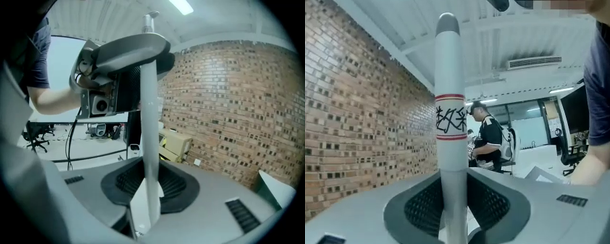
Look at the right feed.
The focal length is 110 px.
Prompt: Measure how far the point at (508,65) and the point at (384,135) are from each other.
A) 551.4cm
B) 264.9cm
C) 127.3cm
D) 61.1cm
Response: B)

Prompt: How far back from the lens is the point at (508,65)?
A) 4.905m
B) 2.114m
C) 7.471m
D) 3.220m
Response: B)

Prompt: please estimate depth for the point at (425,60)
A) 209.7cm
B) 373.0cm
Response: A)

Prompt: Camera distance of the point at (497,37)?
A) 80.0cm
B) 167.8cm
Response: B)

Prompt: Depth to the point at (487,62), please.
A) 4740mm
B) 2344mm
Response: B)

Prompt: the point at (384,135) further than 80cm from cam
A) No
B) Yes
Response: B)

